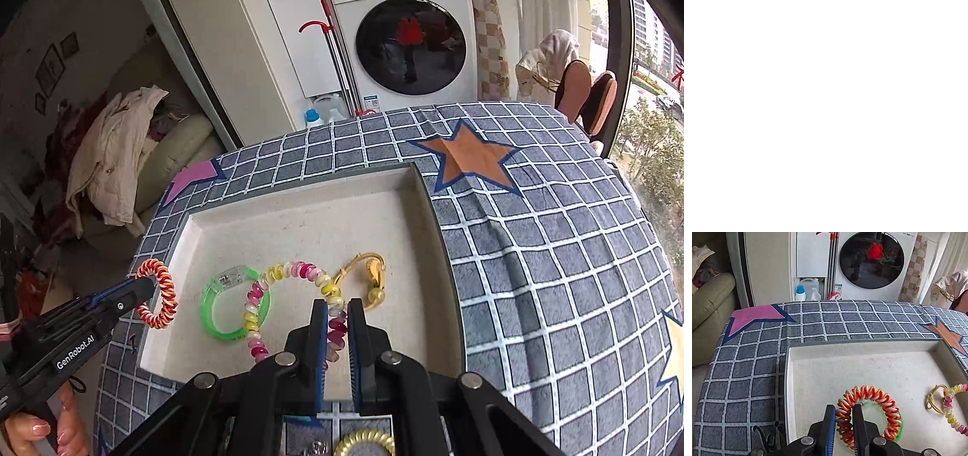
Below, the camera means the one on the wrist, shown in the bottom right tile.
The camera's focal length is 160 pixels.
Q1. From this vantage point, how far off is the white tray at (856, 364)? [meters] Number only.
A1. 0.255

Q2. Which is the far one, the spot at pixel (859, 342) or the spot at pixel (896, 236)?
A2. spot at pixel (896, 236)

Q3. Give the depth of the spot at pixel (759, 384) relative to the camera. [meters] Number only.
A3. 0.224

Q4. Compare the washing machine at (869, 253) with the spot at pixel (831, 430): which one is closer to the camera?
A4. spot at pixel (831, 430)

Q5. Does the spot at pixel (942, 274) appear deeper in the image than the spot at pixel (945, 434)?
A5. Yes.

